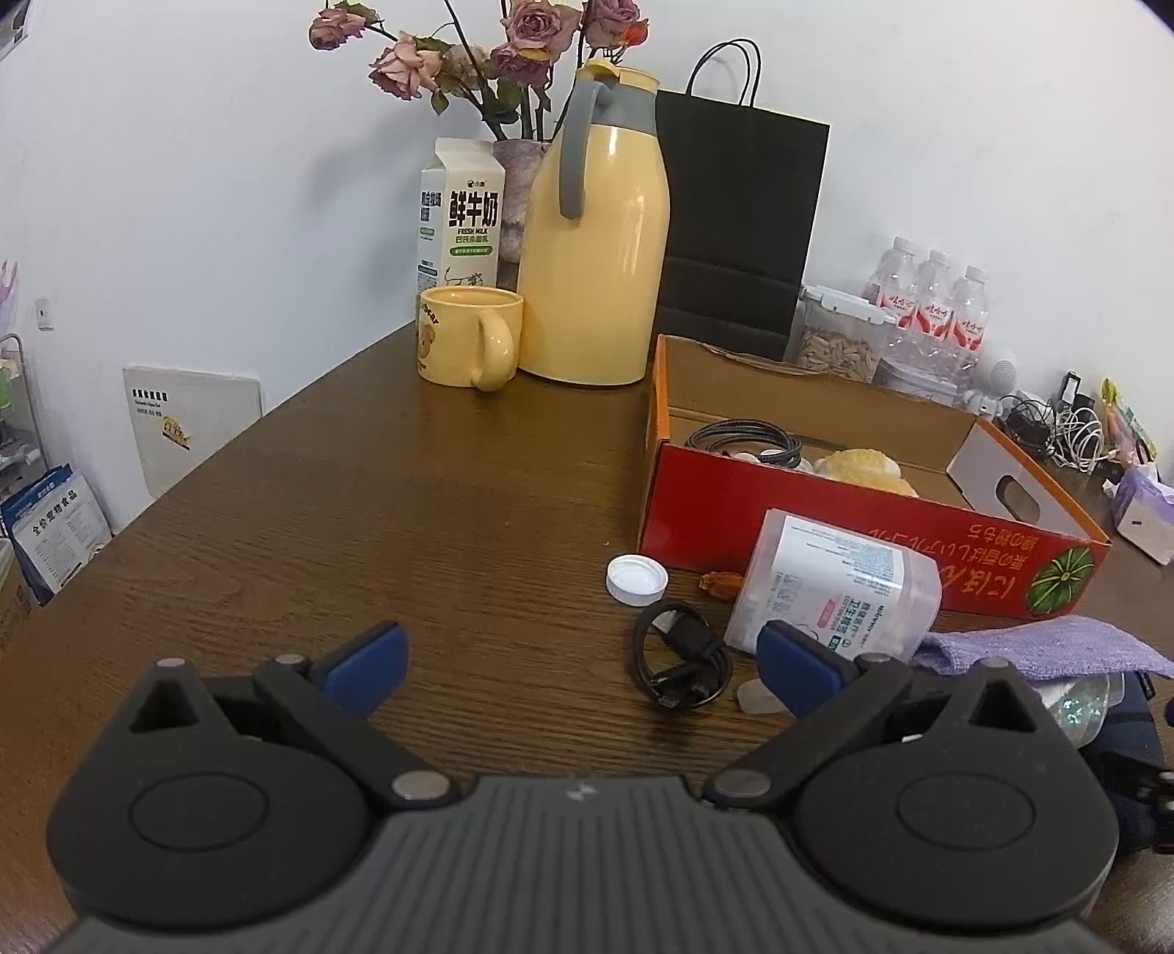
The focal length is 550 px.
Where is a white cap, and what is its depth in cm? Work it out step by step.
Pixel: (637, 581)
Opposite edges: (607, 580), (668, 580)
Size in the image = 668 - 607 = 61 px
Real size ~ 3.1 cm
Distance = focal length * real size / size in the image = 550 * 3.1 / 61 = 28.0 cm
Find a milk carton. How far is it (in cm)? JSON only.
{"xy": [462, 183], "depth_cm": 50.5}
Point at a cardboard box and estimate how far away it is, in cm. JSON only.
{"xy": [1012, 544], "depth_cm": 24.9}
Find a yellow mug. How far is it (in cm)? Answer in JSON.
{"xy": [467, 326], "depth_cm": 44.7}
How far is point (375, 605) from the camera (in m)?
0.240
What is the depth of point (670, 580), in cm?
28.2
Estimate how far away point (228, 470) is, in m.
0.316
